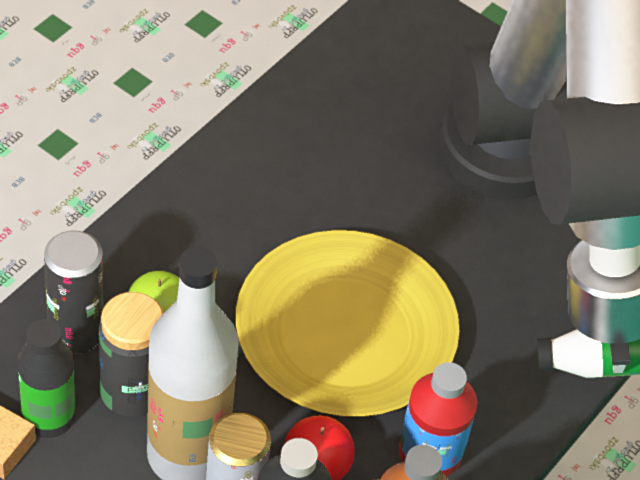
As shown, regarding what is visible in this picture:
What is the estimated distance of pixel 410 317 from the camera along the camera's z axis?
185.7 cm

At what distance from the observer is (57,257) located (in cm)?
170.7

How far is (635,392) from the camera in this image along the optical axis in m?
2.81

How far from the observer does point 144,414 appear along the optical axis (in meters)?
1.77

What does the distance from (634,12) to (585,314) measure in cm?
27.3

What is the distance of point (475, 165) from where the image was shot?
194.3cm

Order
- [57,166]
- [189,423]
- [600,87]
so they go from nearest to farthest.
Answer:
[600,87] < [189,423] < [57,166]

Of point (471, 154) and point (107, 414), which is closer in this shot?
point (107, 414)

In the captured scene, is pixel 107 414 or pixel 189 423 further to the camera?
pixel 107 414

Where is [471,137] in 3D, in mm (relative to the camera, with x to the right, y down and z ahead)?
(154, -104, 1907)

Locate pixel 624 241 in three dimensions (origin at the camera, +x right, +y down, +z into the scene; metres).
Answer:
(0.253, 0.001, 1.565)

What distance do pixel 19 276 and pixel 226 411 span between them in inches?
49.04

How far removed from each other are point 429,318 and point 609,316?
0.27 metres

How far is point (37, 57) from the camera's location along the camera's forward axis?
310.6 centimetres

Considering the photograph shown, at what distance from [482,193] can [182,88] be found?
1215 millimetres

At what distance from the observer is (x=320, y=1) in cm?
323.6

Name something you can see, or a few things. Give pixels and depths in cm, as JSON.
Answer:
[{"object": "plate", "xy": [345, 322], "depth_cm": 184.9}, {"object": "jar", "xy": [126, 351], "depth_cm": 168.0}]

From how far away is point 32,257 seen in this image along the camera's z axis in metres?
2.86
